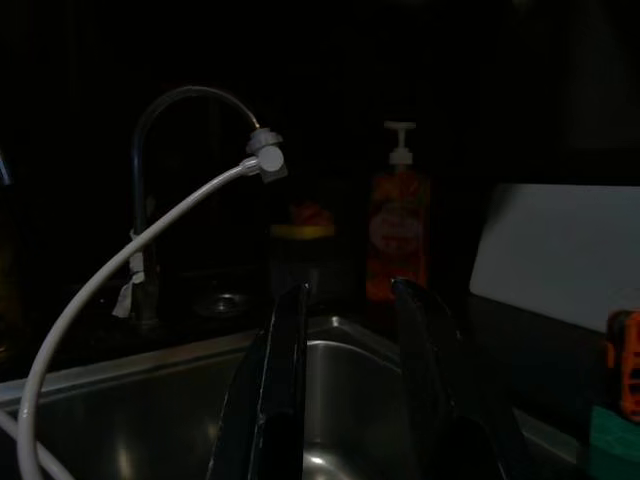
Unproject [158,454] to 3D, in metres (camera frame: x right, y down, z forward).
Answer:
(-0.198, 0.276, 0.485)

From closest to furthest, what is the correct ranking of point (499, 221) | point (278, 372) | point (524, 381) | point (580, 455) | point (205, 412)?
point (278, 372)
point (580, 455)
point (524, 381)
point (205, 412)
point (499, 221)

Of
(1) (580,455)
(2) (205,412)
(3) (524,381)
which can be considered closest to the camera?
(1) (580,455)

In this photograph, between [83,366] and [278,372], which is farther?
[83,366]

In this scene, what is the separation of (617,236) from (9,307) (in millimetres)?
763

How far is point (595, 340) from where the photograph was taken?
0.51 m

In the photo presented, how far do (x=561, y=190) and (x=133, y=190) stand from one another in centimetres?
60.8

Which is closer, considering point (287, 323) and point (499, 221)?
point (287, 323)

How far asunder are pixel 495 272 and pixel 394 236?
0.20 metres

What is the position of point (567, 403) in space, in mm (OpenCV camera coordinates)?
(231, 163, 371)

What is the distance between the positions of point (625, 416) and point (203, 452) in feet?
1.51

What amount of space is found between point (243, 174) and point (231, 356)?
246mm

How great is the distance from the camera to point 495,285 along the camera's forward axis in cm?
66.5

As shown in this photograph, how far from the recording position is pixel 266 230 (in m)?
0.66

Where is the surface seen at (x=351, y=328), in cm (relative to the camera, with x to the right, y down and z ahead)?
(4.6, 14.7, 59.6)

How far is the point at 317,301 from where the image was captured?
652 millimetres

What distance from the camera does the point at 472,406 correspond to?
6.4 cm

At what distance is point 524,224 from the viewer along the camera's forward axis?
0.64 metres

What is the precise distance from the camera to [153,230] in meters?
0.42

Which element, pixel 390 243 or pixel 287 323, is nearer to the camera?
pixel 287 323

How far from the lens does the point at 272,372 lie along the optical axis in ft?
0.23

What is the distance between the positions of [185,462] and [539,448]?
16.07 inches

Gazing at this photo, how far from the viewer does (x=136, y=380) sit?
0.47 m
